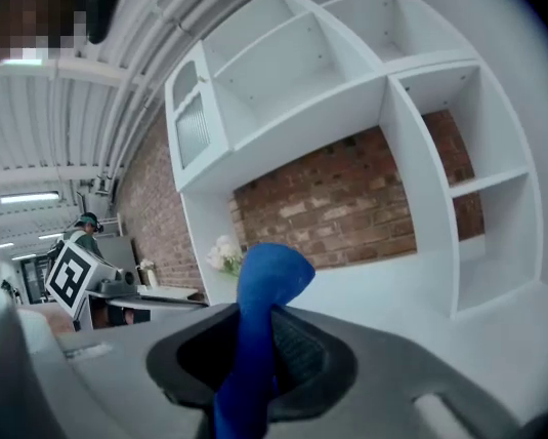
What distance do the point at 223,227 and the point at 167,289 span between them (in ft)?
3.660

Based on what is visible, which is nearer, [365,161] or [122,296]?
[122,296]

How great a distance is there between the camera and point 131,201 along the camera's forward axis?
168.5 centimetres

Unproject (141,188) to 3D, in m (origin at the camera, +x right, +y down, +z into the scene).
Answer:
(-1.558, -0.393, 1.442)

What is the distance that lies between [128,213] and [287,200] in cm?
256.8

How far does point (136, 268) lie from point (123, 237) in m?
0.495

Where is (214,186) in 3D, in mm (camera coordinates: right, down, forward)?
(-239, -137, 591)

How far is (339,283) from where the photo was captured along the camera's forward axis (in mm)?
511

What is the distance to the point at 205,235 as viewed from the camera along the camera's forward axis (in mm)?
573

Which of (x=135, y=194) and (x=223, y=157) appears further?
(x=135, y=194)

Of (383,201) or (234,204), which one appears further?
(234,204)

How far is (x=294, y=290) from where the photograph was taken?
0.117m

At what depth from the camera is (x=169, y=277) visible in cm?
127.0

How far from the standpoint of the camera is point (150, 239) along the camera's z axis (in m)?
1.428

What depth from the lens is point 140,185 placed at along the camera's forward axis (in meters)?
1.454

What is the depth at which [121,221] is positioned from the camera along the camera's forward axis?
6.695ft

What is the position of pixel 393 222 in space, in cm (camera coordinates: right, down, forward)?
(43.1, 0.6, 49.2)

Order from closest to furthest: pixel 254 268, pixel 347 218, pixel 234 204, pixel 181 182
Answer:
1. pixel 254 268
2. pixel 181 182
3. pixel 347 218
4. pixel 234 204

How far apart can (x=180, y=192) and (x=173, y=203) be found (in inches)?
29.26

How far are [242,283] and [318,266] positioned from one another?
22.92 inches

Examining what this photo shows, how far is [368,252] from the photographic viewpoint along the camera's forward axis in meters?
0.539

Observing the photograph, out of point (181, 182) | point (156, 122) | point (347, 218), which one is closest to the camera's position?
point (181, 182)

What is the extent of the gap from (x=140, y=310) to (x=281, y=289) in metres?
0.142
